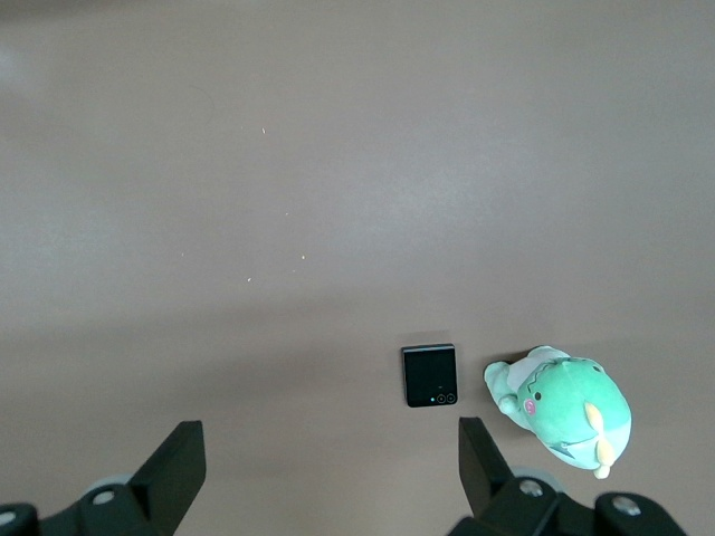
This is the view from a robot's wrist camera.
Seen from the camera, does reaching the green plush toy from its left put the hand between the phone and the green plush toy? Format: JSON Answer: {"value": "yes"}
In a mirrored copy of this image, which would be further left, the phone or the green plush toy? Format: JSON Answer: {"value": "the green plush toy"}
